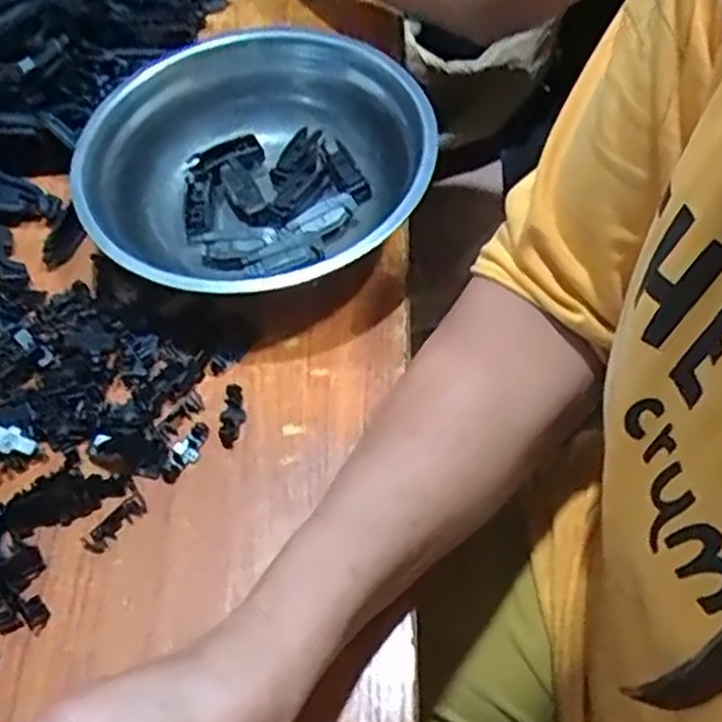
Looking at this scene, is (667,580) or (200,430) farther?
(200,430)

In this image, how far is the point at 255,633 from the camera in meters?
0.28

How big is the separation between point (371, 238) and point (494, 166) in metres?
0.37

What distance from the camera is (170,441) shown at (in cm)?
39.7

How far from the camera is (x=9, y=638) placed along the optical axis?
353mm

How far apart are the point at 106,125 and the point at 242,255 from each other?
120 mm

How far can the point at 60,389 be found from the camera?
0.40 meters

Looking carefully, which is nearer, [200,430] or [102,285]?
[200,430]

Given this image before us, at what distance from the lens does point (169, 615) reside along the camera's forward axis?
355 millimetres

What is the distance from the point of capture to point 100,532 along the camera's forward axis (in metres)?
0.38

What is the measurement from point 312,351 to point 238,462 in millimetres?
77

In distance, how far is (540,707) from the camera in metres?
0.45

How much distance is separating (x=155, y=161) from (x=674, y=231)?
0.34 meters

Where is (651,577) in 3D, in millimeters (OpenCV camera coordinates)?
(105, 78, 276)

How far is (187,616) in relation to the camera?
35.5cm

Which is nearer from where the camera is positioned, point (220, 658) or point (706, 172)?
point (706, 172)

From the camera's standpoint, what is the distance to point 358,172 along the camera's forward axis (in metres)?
0.48

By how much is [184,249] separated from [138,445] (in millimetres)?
138

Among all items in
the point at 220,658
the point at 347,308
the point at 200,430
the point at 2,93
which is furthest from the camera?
the point at 2,93

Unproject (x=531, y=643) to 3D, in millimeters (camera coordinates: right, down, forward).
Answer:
(100, 166, 446)

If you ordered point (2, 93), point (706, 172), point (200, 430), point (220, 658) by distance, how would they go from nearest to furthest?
point (706, 172)
point (220, 658)
point (200, 430)
point (2, 93)

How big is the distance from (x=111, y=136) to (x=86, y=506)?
0.751 feet

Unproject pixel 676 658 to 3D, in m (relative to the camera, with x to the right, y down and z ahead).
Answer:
(0.111, 0.105, 0.270)
